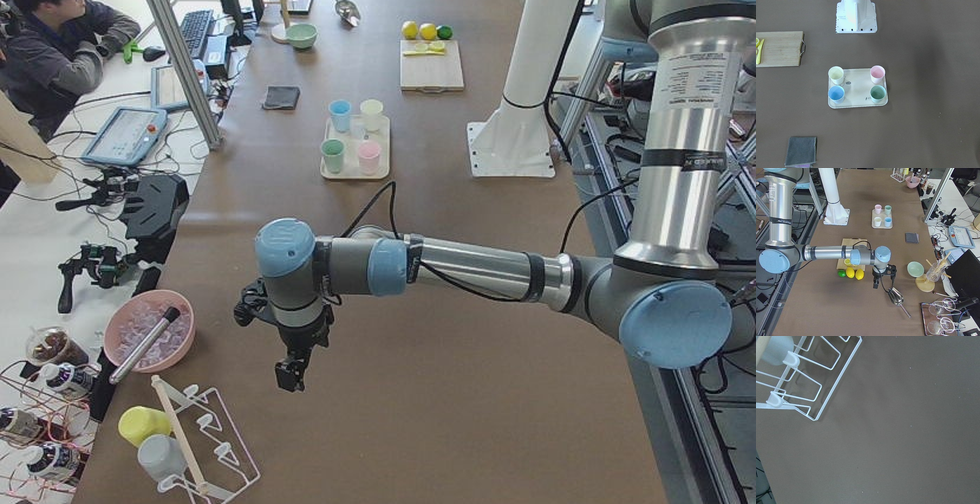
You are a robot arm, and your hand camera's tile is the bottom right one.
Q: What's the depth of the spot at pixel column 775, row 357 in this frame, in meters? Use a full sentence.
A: The spot at pixel column 775, row 357 appears at a camera distance of 0.305 meters.
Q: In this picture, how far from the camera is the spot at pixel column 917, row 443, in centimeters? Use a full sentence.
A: From where the picture was taken, the spot at pixel column 917, row 443 is about 38.1 centimeters away.
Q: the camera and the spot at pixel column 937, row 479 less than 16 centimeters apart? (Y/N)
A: N
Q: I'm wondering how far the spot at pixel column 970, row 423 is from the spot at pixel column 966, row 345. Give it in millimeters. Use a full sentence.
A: The vector from the spot at pixel column 966, row 345 to the spot at pixel column 970, row 423 has a length of 173 millimeters.
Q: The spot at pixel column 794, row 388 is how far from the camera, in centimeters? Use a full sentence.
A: In camera coordinates, the spot at pixel column 794, row 388 has a depth of 42.0 centimeters.
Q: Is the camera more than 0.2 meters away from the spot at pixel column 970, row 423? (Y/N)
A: Y
